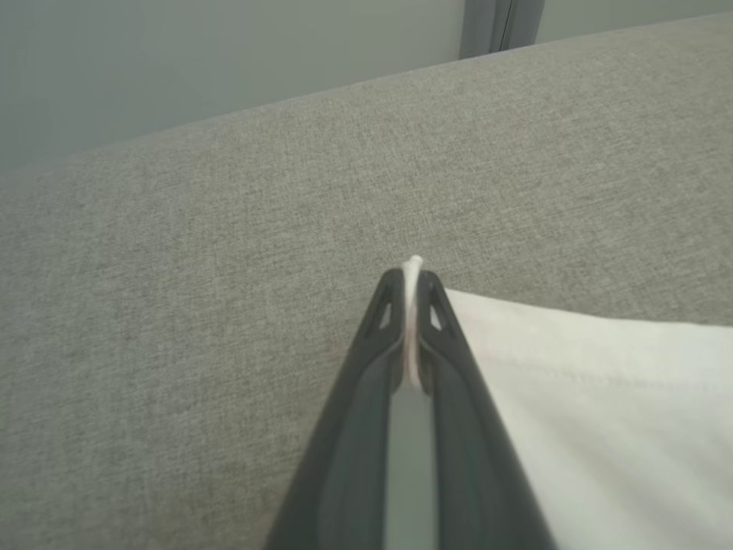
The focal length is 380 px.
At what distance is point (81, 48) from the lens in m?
0.427

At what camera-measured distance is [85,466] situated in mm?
118

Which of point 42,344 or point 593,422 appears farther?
point 42,344

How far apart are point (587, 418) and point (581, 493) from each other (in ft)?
0.067

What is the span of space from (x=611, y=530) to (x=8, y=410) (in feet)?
0.614

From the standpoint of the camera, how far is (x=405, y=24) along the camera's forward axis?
1.474 feet

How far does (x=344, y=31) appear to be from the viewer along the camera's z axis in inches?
17.66

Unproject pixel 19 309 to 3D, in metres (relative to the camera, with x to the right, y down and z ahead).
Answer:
(-0.127, 0.013, 0.143)

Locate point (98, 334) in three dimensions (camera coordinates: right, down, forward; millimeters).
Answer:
(-92, 21, 135)

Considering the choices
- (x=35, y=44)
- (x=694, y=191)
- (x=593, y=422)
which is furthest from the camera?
(x=35, y=44)

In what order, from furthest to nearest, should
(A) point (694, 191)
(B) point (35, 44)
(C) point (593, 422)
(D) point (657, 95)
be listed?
(B) point (35, 44) > (D) point (657, 95) > (A) point (694, 191) > (C) point (593, 422)

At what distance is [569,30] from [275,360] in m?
0.587

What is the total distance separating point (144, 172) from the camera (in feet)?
0.556

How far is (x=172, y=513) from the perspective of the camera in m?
0.110

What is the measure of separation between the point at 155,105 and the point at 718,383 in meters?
0.622

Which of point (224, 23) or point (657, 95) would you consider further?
point (224, 23)

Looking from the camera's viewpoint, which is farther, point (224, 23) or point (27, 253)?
point (224, 23)

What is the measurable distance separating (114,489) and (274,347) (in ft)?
0.198

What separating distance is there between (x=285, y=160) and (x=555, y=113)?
12.3 centimetres

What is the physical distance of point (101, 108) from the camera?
19.73 inches

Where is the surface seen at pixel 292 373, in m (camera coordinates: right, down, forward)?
(-0.023, 0.031, 0.122)

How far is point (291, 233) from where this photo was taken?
0.472ft

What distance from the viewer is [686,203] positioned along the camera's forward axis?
5.20 inches
